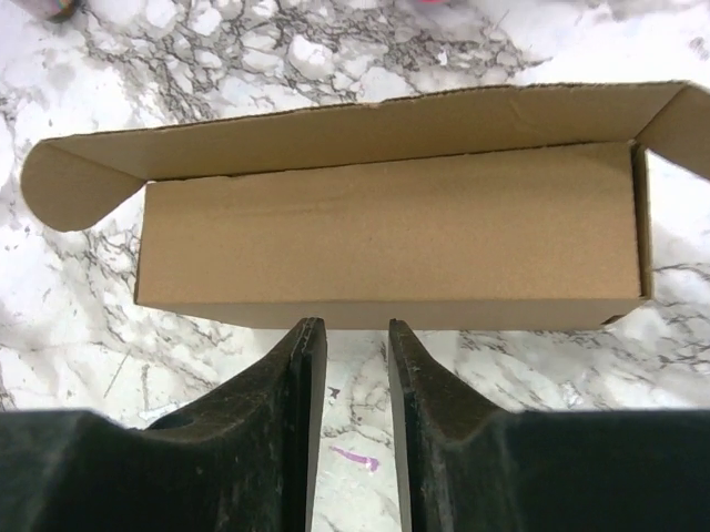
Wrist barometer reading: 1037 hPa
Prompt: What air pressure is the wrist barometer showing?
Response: The wrist barometer is showing 1037 hPa.

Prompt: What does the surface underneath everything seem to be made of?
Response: It looks like white marble with grey veins, or a marble-patterned covering.

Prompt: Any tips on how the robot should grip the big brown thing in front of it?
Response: Gently, to avoid crushing it

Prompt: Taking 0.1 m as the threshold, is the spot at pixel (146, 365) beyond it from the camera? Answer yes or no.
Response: yes

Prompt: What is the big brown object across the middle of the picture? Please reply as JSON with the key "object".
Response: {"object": "box with its lid flap open"}

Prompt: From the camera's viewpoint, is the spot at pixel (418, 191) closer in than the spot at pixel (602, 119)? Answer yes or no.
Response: no

